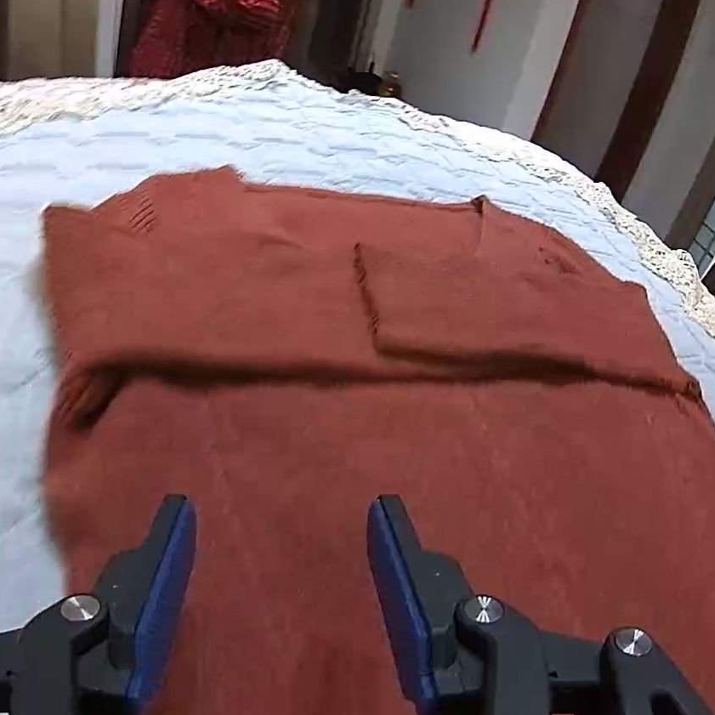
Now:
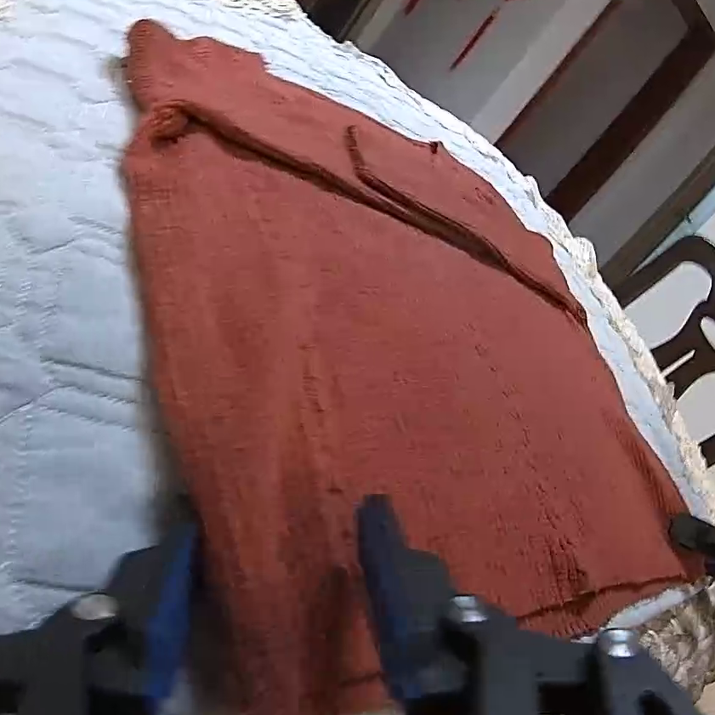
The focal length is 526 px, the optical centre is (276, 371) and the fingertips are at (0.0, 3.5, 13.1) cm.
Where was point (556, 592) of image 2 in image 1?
out of view
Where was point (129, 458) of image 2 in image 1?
out of view
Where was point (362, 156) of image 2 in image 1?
[376, 298]
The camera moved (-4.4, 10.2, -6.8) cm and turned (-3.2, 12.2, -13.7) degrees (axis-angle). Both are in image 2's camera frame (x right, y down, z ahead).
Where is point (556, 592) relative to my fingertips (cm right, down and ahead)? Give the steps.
Same point in image 1: out of view, so can't triangulate
Depth by eye ≈ 14.2 cm
Right of the camera ≈ 9.1 cm
Down from the camera ≈ 7.1 cm
Offset = (right, down, depth) - fingertips = (9.1, 7.1, 14.2) - (0.0, 3.5, 13.1) = (9.1, 3.6, 1.1) cm
Would the fingertips close on that exact spot? no
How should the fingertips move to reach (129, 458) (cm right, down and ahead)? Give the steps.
Same point in image 1: out of view, so can't triangulate
Depth by eye ≈ 12.5 cm
Right of the camera = (x - centre x) · depth / focal length = (129 - 276) · 12.5 / 526 = -3.5 cm
Down from the camera = (y - centre y) · depth / focal length = (458 - 371) · 12.5 / 526 = 2.1 cm
Offset = (right, down, depth) - fingertips = (-3.5, 2.1, 12.5) - (0.0, 3.5, 13.1) = (-3.5, -1.4, -0.6) cm
Would the fingertips close on that exact spot? maybe
